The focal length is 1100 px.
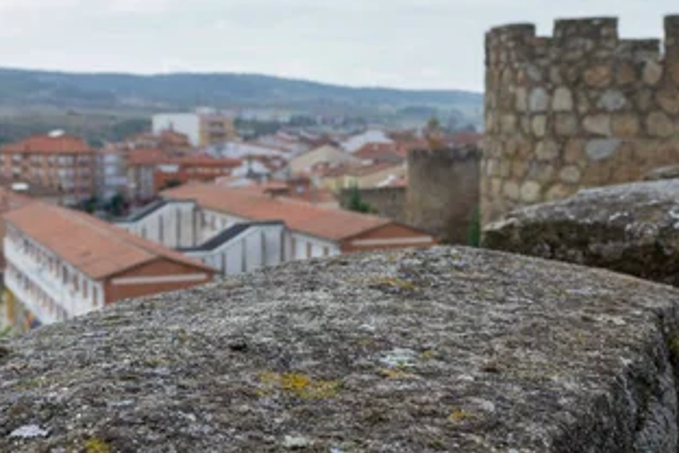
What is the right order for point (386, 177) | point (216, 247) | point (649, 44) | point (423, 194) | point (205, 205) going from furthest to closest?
1. point (386, 177)
2. point (205, 205)
3. point (216, 247)
4. point (423, 194)
5. point (649, 44)

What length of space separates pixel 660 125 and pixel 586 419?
7.35m

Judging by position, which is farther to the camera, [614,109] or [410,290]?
[614,109]

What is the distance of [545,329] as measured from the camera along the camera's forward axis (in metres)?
1.43

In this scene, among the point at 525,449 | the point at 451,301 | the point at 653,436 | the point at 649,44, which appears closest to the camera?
the point at 525,449

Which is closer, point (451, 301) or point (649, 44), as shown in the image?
point (451, 301)

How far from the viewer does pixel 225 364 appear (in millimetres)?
1196

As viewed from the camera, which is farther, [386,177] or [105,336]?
[386,177]

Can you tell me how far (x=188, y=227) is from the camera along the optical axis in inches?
1903

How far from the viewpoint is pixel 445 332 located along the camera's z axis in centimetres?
140

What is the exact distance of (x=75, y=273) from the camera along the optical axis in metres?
30.8

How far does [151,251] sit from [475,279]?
28.0 metres

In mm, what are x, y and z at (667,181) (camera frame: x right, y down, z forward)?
(909, -124, 3047)

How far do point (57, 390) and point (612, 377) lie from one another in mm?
599

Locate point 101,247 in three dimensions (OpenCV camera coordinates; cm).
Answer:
(-676, 58, 3144)

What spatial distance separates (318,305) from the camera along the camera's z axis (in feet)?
4.92

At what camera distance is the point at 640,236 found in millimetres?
2210

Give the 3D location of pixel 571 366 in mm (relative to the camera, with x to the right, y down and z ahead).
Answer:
(263, 159, 1255)

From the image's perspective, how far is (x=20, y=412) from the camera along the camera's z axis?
104 centimetres

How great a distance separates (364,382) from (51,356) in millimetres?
374

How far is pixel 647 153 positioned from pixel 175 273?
828 inches

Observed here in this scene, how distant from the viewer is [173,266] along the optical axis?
28.1 meters

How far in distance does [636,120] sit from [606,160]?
1.20 ft
